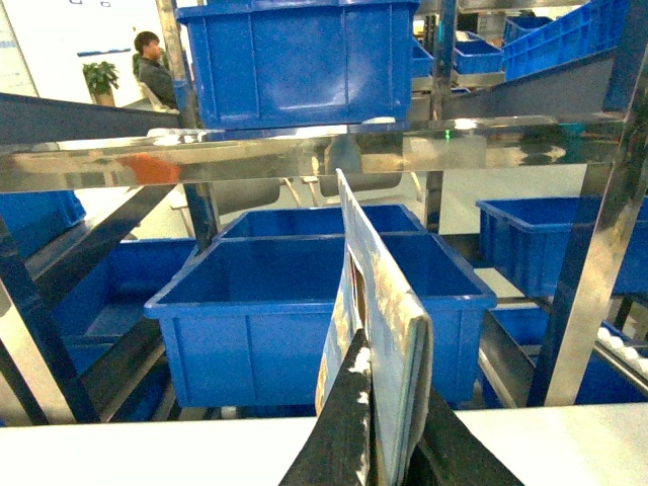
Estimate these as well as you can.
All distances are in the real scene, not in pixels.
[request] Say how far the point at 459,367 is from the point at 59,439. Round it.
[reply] Around 52 cm, point to point.
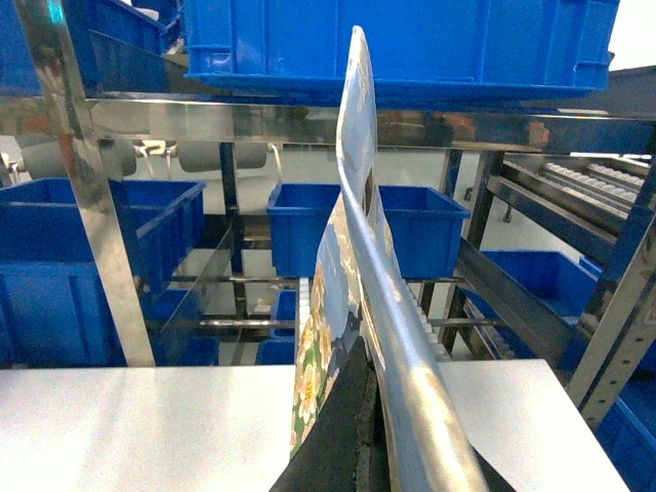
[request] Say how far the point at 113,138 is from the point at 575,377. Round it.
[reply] Around 71 cm, point to point.
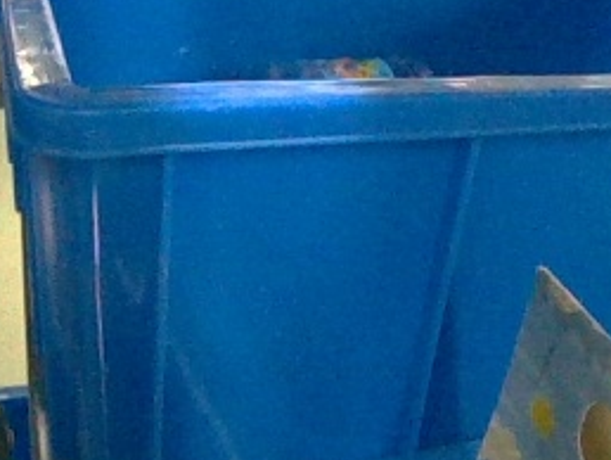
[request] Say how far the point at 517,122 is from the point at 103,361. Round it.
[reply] Around 15 cm, point to point.
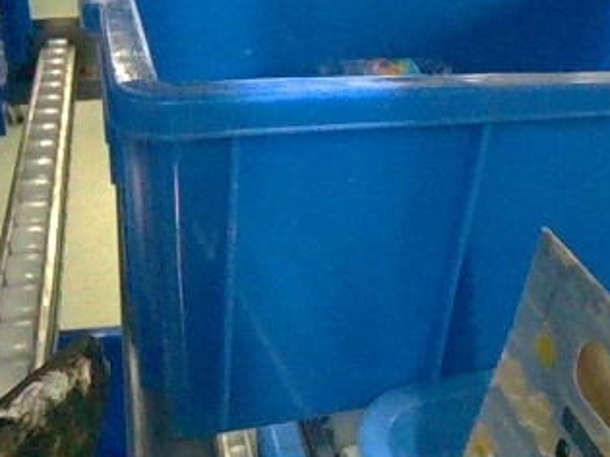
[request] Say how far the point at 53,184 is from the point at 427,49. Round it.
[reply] Around 33 cm, point to point.
